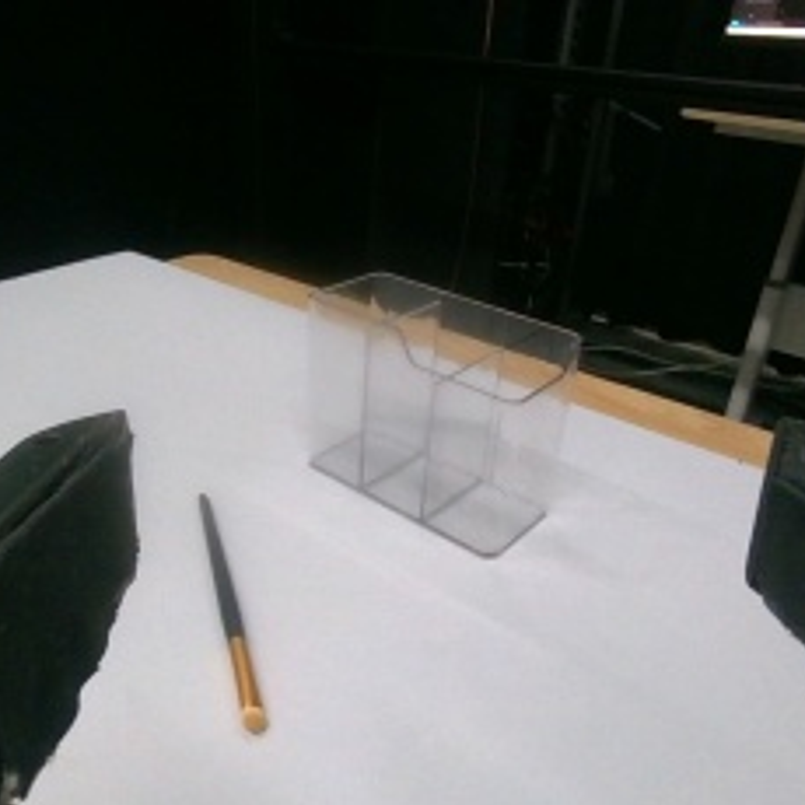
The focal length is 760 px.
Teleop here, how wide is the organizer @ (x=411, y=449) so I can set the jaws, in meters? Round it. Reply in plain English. The organizer @ (x=411, y=449) has a width of 0.13 meters.
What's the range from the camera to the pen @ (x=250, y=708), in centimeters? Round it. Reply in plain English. The pen @ (x=250, y=708) is at a depth of 28 centimeters.
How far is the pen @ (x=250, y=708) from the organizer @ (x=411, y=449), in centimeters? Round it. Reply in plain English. A straight line from the pen @ (x=250, y=708) to the organizer @ (x=411, y=449) would be 15 centimeters long.
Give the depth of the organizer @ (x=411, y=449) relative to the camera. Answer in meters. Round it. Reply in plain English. The organizer @ (x=411, y=449) appears at a camera distance of 0.38 meters.
